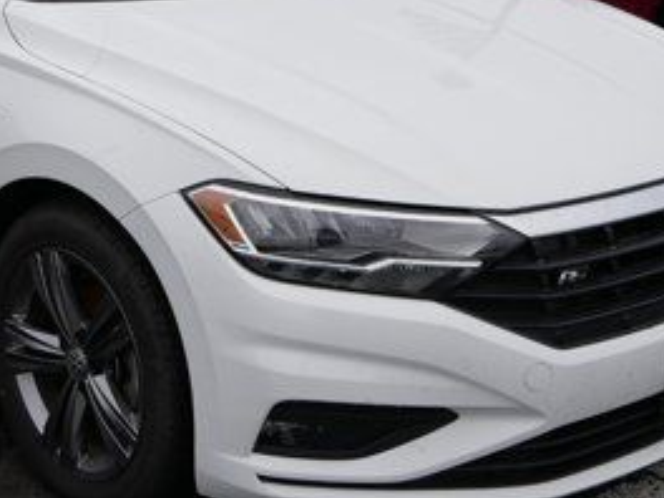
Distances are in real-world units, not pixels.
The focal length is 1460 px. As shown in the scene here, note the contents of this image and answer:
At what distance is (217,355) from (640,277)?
87cm

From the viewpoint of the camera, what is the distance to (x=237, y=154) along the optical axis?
9.49 ft

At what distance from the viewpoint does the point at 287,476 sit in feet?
9.52

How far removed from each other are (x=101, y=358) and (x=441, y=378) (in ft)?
2.62

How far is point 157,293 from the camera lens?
9.82 feet

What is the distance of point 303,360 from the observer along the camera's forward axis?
9.25ft

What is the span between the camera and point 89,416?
10.9ft

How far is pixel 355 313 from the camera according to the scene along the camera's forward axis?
280 centimetres

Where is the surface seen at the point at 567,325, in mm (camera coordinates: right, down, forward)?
(451, 146, 2896)

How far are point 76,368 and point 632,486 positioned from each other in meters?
1.37

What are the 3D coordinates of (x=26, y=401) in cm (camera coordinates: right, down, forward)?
(-72, 36, 343)

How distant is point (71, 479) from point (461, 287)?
42.4 inches

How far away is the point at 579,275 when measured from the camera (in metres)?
2.92

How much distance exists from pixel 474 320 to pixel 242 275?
1.47ft

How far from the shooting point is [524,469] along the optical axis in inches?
116

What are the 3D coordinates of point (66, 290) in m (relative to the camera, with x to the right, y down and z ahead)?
(-0.59, 0.09, 3.25)

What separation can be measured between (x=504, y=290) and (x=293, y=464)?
1.74 feet

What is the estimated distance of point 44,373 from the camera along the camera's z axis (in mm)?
3389
